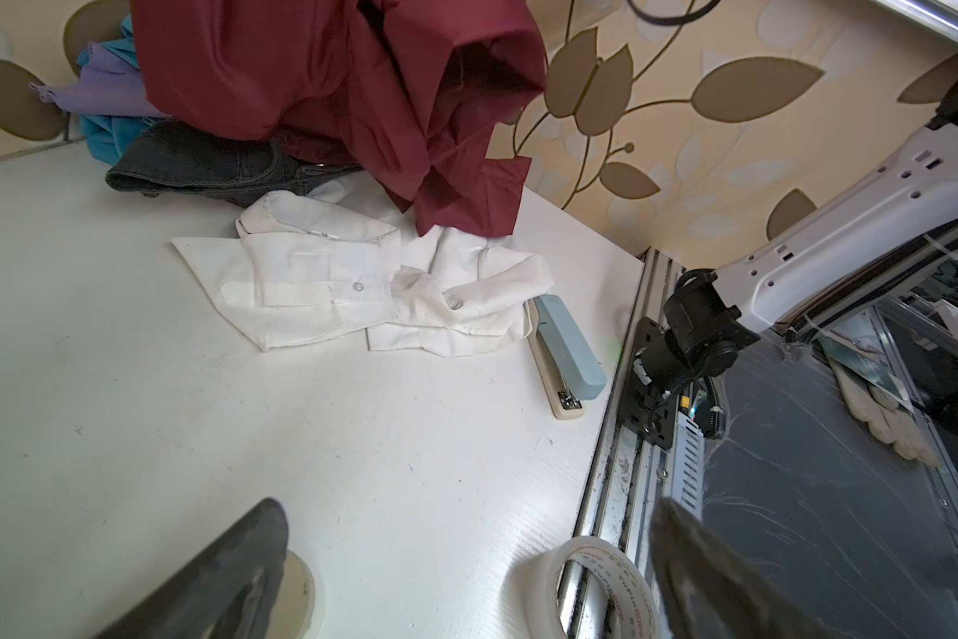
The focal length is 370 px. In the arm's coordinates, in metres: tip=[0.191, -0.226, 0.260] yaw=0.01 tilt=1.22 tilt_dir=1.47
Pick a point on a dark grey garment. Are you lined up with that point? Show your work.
Dark grey garment: at (182, 159)
Where the gripper would land if it went straight down: (371, 617)
Error right in the picture ≈ -0.251 m
Error up in the picture ≈ 0.328 m
Picture right, in the arm's axes = (cos(yaw), sin(yaw)) = (cos(0.01), sin(0.01)) = (1.000, 0.010)
Picture up, in the arm's axes = (-sin(yaw), cos(yaw)) = (-0.010, 1.000)
Move = error right × picture right + error up × picture up = -0.251 × (1.000, 0.010) + 0.328 × (-0.010, 1.000) = (-0.254, 0.325) m
New position = tip + move = (0.191, -0.226) + (-0.254, 0.325) = (-0.063, 0.099) m
Distance to move = √((-0.254)² + 0.325²) = 0.412 m
Lined up (within 0.02 m)? 0.412 ≥ 0.02, so no
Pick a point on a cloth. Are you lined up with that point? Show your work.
Cloth: at (381, 75)
Where the gripper would land if it went straight down: (371, 617)
Error right in the picture ≈ -0.066 m (measured parallel to the ground, though from here the point appears right of the landing spot)
Error up in the picture ≈ 0.309 m
Picture right, in the arm's axes = (cos(yaw), sin(yaw)) = (cos(0.01), sin(0.01)) = (1.000, 0.010)
Picture up, in the arm's axes = (-sin(yaw), cos(yaw)) = (-0.010, 1.000)
Move = error right × picture right + error up × picture up = -0.066 × (1.000, 0.010) + 0.309 × (-0.010, 1.000) = (-0.069, 0.308) m
New position = tip + move = (0.191, -0.226) + (-0.069, 0.308) = (0.122, 0.082) m
Distance to move = √((-0.069)² + 0.308²) = 0.316 m
Lined up (within 0.02 m)? 0.316 ≥ 0.02, so no
